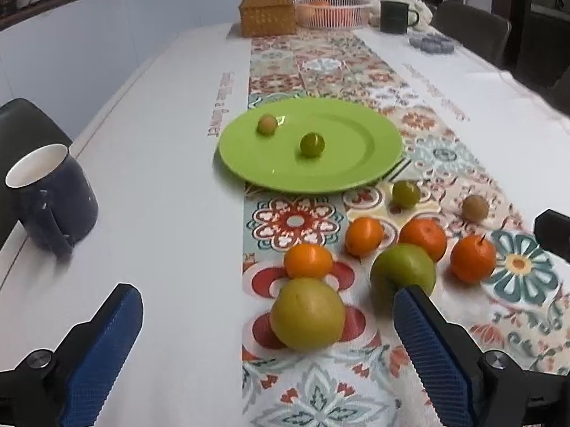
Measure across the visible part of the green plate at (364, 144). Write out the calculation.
True size: about 21.7 cm
Opposite edges: (219, 141), (401, 150)
Size in pixels = sqrt((401 - 219)^2 + (150 - 141)^2) = 182 px
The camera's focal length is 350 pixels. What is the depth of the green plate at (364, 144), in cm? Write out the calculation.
Distance from the camera = focal length * true size / size in pixels = 350 * 21.7 / 182 = 41.7 cm
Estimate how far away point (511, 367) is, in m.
0.063
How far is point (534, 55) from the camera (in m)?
1.627
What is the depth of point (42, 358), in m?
0.068
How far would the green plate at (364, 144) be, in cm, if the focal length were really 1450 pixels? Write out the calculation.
Distance from the camera = focal length * true size / size in pixels = 1450 * 21.7 / 182 = 172.9 cm
